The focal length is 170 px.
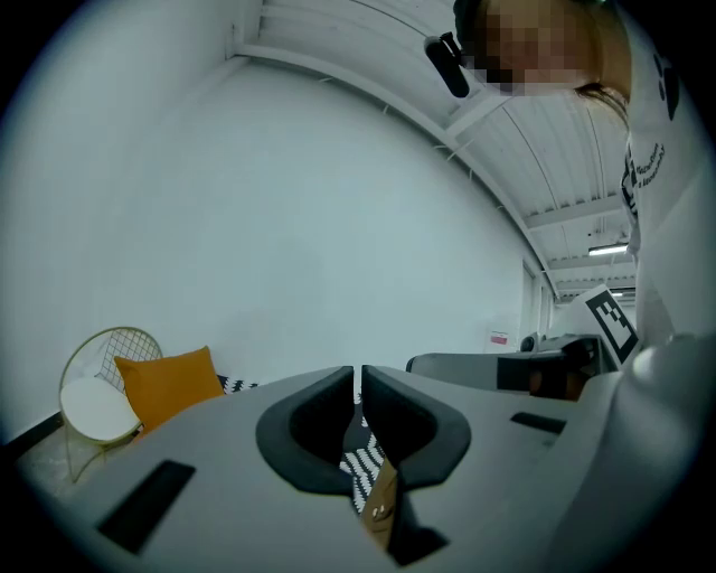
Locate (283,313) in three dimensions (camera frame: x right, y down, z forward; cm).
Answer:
(-36.4, 13.8, 77.4)

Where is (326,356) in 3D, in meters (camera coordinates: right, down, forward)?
(-0.172, 0.373, 0.840)

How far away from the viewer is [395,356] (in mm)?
1017

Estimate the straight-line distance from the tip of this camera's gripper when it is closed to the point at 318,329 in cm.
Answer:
77.9

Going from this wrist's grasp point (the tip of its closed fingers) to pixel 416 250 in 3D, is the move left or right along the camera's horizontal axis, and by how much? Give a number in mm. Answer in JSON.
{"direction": "right", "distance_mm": 399}

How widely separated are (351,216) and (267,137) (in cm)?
73.1

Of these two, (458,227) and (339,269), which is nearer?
(339,269)

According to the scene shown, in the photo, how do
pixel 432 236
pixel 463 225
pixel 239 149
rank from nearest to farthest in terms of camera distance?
pixel 239 149, pixel 432 236, pixel 463 225

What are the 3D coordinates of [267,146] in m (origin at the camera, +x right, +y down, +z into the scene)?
(-0.532, -0.817, 0.753)

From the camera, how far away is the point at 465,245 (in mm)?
1410

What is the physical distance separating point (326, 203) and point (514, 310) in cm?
267.0

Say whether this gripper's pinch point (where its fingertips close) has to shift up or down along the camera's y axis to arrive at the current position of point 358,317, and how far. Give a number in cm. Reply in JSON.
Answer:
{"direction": "down", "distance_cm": 12.5}

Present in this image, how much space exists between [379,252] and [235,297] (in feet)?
2.681

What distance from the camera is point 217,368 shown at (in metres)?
0.609

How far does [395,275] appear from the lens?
1057 mm

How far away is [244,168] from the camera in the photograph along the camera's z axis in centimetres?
70.3

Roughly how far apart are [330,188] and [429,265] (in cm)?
84.9

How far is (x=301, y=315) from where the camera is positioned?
0.809 meters

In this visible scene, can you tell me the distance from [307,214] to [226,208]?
0.417 metres

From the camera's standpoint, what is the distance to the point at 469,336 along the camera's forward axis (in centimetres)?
136.4

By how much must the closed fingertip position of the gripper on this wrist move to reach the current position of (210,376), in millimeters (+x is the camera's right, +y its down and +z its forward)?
(-592, 308, 383)

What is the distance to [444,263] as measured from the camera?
1264mm

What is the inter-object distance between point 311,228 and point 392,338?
796mm

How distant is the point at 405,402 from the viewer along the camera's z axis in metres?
0.066

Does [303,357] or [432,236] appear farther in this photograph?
[432,236]

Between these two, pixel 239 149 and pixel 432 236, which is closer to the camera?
pixel 239 149

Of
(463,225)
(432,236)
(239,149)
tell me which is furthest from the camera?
(463,225)
